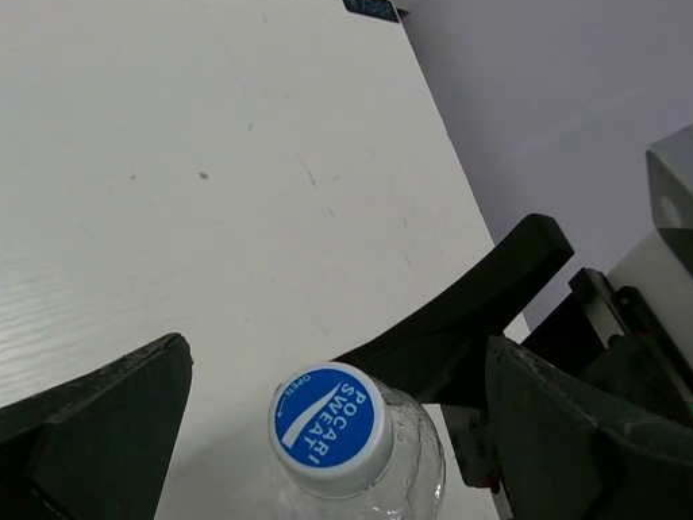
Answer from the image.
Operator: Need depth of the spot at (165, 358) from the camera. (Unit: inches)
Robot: 5.1 inches
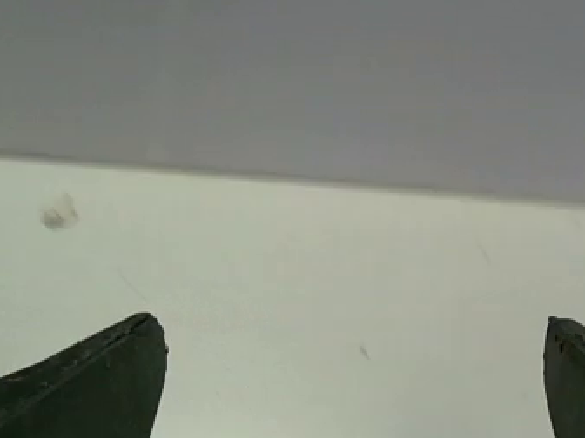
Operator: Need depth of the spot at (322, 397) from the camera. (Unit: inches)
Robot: 20.7 inches
